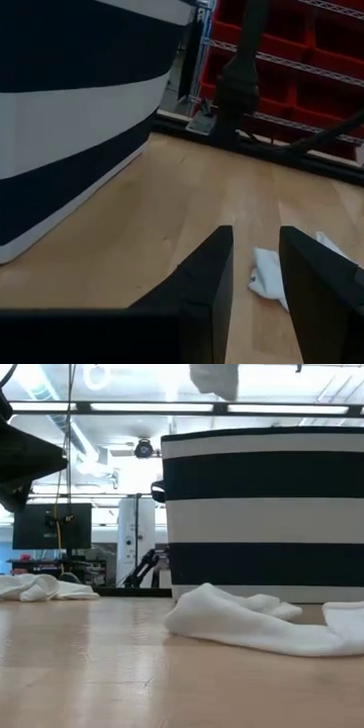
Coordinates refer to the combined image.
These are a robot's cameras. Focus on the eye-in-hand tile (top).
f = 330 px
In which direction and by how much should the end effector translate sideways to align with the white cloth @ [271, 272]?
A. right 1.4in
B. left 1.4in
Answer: A
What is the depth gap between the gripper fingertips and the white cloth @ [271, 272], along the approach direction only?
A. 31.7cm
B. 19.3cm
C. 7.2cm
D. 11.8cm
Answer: B
